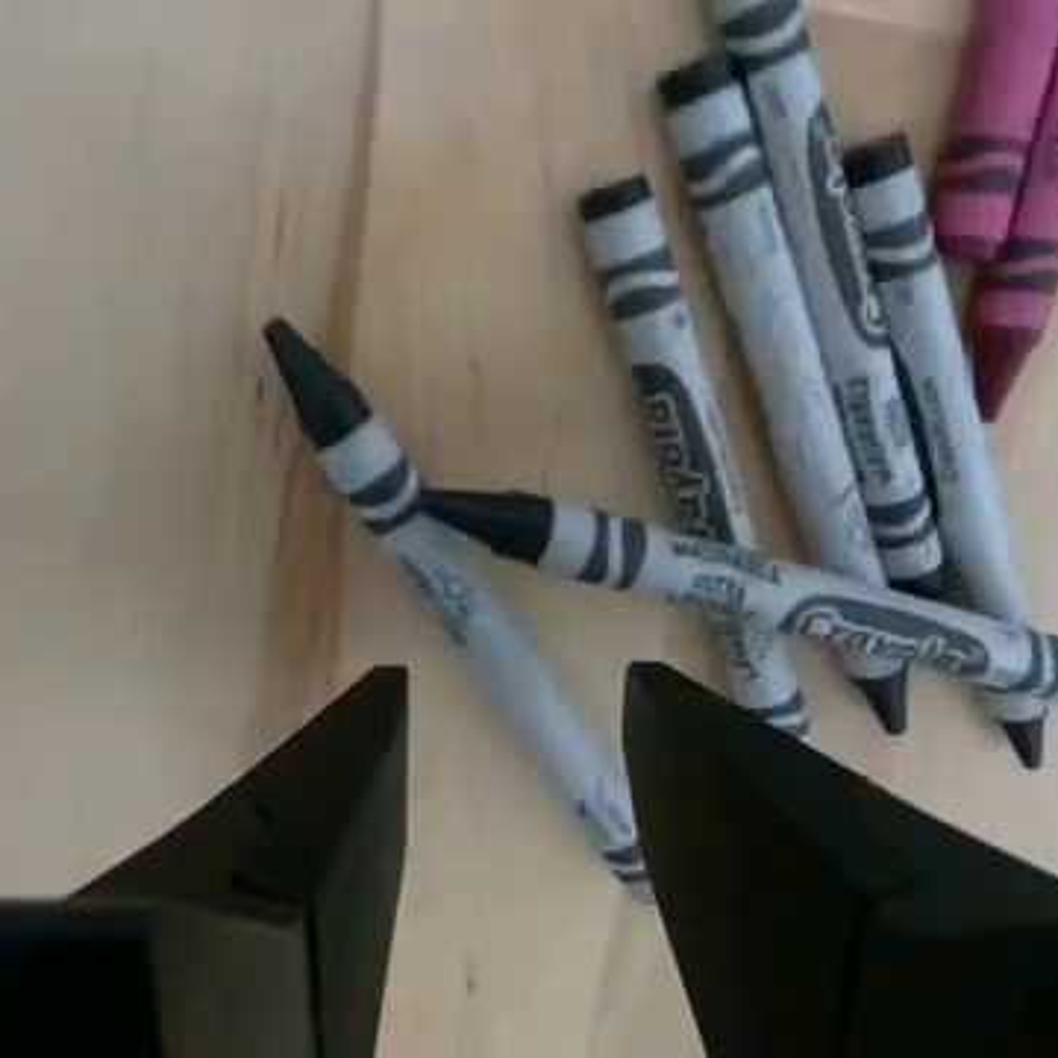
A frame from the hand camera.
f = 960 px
A string stretched from the grey crayon near (800, 113) to the maroon crayon near (1009, 60) would measure 1 in.
